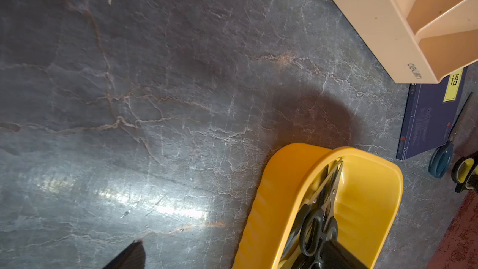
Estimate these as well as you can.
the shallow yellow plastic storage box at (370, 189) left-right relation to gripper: right
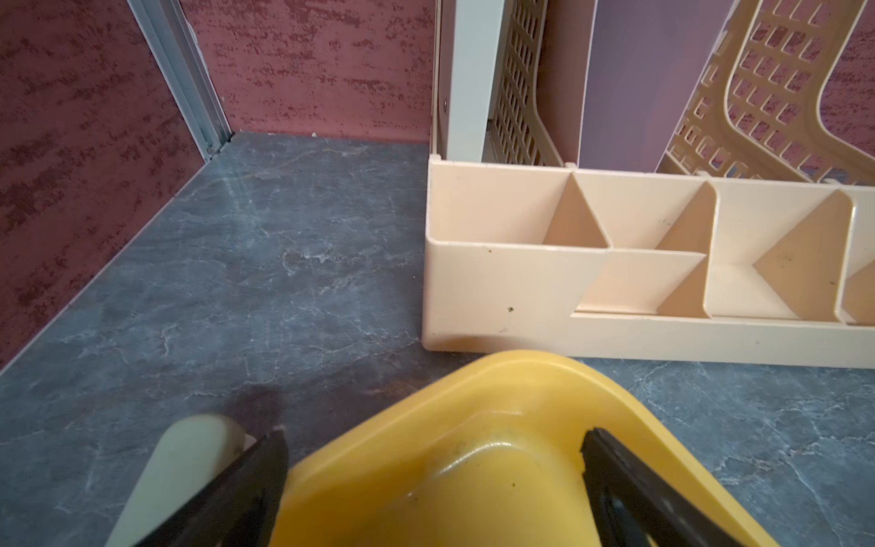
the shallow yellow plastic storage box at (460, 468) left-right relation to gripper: right
